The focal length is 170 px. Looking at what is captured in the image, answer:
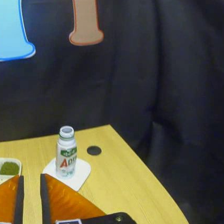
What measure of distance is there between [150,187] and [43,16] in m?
0.705

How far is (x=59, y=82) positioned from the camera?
567 millimetres

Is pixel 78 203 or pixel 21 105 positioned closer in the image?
pixel 78 203

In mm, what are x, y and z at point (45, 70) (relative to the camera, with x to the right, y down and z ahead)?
(-211, -158, 509)

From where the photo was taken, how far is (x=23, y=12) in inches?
14.73

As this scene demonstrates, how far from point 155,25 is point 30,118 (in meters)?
0.691

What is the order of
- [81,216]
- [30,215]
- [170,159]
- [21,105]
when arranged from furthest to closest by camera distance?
[170,159], [21,105], [30,215], [81,216]

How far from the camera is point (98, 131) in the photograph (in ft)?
2.512

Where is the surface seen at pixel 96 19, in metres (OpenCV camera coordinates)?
(-0.018, -0.367, 0.524)

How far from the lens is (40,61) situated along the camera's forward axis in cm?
48.4

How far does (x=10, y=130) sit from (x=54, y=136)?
18.3 cm

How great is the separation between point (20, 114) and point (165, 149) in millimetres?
677

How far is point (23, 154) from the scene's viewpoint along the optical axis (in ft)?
1.743

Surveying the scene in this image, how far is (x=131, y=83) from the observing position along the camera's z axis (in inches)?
29.17

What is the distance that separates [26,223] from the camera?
29.5cm

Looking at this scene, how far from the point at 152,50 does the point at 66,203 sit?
0.753 metres

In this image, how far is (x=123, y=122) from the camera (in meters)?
0.836

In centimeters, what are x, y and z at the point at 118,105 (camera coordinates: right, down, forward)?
(2.9, -3.4, 76.4)

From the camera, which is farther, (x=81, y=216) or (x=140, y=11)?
(x=140, y=11)

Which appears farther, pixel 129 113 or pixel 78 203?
pixel 129 113

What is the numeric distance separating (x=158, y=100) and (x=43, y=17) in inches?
24.98

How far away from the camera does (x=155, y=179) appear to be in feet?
1.770

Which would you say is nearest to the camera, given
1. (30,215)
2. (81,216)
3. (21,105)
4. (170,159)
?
(81,216)
